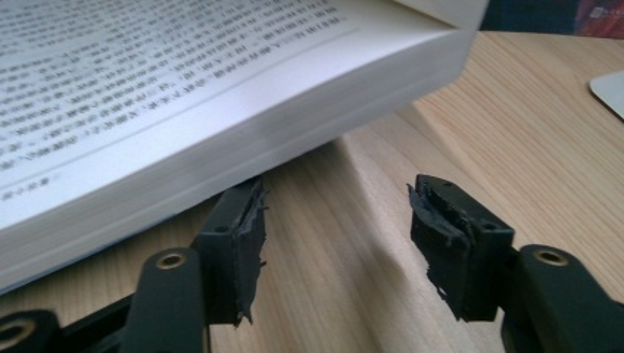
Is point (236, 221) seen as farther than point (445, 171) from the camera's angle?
No

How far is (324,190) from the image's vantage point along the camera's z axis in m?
0.129

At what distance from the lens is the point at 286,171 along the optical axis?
5.23 inches

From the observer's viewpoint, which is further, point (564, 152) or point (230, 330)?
point (564, 152)

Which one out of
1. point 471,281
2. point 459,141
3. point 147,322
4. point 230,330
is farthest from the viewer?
point 459,141

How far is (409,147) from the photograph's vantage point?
143mm

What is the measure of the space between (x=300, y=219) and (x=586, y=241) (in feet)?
0.368

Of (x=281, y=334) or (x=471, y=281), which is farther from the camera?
(x=281, y=334)

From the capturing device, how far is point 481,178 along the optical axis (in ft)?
0.450

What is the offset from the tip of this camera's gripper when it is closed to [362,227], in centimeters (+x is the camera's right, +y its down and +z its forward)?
(1.1, 1.3, 0.9)

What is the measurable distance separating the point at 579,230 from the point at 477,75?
9.1 centimetres

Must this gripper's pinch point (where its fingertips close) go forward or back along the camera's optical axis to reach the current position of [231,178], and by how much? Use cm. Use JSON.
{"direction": "back", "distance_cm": 2.8}

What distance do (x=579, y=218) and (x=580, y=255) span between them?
0.055 ft

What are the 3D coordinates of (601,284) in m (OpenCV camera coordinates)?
(0.101, 0.038, 0.111)

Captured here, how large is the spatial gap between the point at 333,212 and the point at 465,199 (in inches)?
2.14

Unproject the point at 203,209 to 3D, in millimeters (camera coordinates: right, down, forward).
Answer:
(-38, 12, 112)

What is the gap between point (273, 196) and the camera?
0.126 meters

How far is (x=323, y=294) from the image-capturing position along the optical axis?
0.353 feet

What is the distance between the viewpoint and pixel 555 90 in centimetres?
17.1

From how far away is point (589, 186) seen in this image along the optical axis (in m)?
0.139

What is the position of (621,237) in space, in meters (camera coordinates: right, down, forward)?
(0.123, 0.024, 0.127)

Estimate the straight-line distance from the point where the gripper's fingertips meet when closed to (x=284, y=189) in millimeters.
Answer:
25

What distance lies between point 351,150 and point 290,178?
0.099 ft

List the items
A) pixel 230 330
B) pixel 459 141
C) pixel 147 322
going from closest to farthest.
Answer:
pixel 147 322 → pixel 230 330 → pixel 459 141

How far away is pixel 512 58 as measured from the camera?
184 millimetres

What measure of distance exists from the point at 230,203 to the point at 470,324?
8.9 cm

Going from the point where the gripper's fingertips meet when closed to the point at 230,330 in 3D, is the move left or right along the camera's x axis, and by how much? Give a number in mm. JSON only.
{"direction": "left", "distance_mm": 34}
